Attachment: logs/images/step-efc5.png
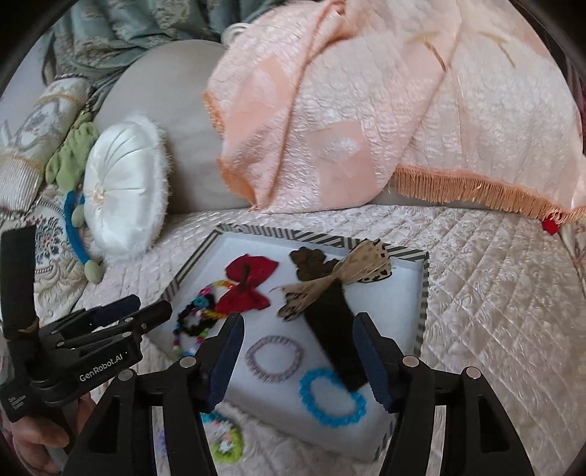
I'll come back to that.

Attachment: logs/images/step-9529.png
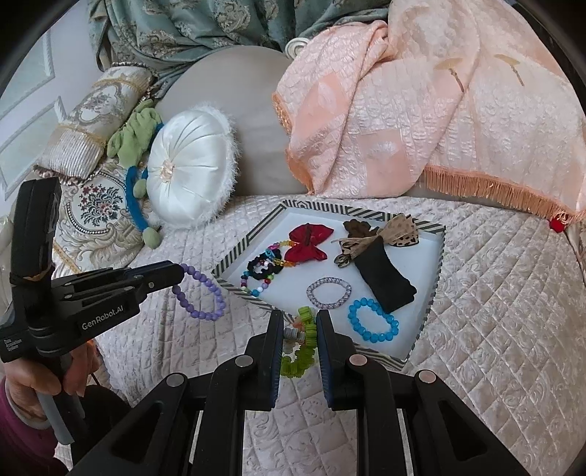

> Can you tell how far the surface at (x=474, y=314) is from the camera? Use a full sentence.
The surface at (x=474, y=314) lies at roughly 22.1 centimetres from the camera.
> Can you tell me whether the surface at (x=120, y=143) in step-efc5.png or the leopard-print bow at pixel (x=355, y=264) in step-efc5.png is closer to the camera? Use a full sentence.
Measured from the camera, the closer of the surface at (x=120, y=143) in step-efc5.png and the leopard-print bow at pixel (x=355, y=264) in step-efc5.png is the leopard-print bow at pixel (x=355, y=264) in step-efc5.png.
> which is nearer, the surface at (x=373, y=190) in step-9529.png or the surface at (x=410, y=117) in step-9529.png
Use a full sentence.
Comparing how far the surface at (x=373, y=190) in step-9529.png and the surface at (x=410, y=117) in step-9529.png are from the camera, the nearer is the surface at (x=410, y=117) in step-9529.png.
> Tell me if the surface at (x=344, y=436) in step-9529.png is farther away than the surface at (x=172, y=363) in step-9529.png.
No.
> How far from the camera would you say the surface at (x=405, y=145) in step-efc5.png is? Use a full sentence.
By my estimate, the surface at (x=405, y=145) in step-efc5.png is 26.1 centimetres from the camera.
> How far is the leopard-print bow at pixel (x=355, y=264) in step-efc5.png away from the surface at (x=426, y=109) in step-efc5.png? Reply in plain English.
Straight-line distance, the leopard-print bow at pixel (x=355, y=264) in step-efc5.png to the surface at (x=426, y=109) in step-efc5.png: 24.2 centimetres.
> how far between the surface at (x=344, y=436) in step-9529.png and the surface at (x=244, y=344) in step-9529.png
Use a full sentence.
Measured in 3D, the distance from the surface at (x=344, y=436) in step-9529.png to the surface at (x=244, y=344) in step-9529.png is 18.3 centimetres.
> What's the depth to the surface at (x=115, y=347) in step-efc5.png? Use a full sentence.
By my estimate, the surface at (x=115, y=347) in step-efc5.png is 9.4 centimetres from the camera.
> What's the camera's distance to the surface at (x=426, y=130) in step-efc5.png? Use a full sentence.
The depth of the surface at (x=426, y=130) in step-efc5.png is 24.1 centimetres.
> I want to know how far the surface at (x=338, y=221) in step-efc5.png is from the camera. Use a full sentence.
Along the camera's viewing axis, the surface at (x=338, y=221) in step-efc5.png is 36.9 centimetres out.
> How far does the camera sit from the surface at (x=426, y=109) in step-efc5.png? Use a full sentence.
The surface at (x=426, y=109) in step-efc5.png sits 22.0 centimetres from the camera.
